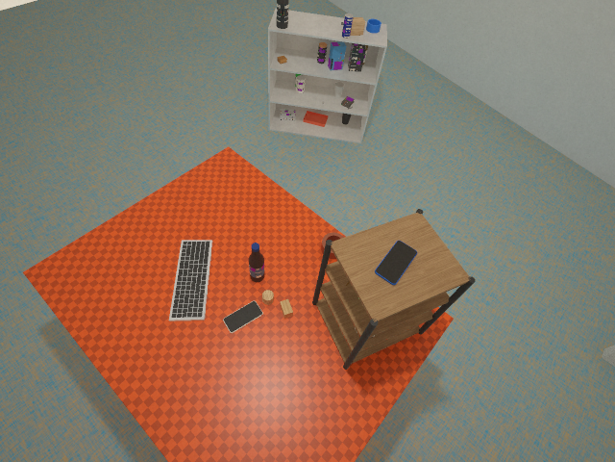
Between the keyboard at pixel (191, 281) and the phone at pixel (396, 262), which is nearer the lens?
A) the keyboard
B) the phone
B
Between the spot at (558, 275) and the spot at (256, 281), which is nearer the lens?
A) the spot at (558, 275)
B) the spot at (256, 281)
B
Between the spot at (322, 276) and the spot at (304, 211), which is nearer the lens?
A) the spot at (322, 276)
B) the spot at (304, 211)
A
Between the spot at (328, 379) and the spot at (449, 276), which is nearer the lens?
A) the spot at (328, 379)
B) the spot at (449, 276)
B
